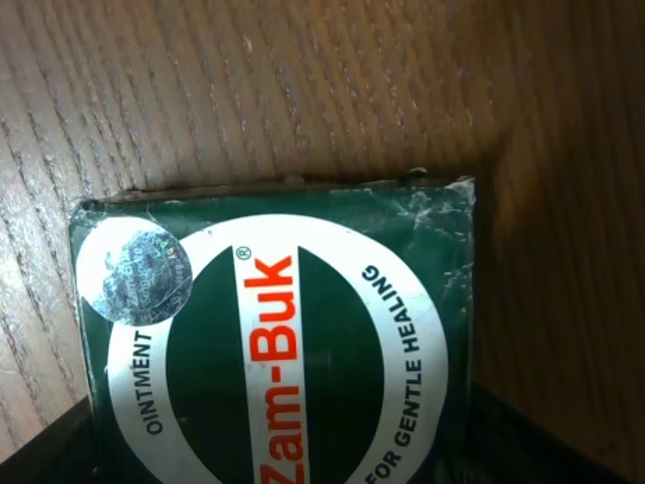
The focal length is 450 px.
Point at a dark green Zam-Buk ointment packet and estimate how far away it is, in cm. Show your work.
Location: (275, 301)
Edge pixels: (84, 346), (470, 340)
Apparent span = √((470 - 84)² + (346 - 340)²) = 386 px
Physical span ≈ 6.1 cm
Distance = focal length · physical span / apparent span = 450 · 6.1 / 386 = 7.1 cm
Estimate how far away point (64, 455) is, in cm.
6.8
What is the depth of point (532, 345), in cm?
9.7
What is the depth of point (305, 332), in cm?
7.1
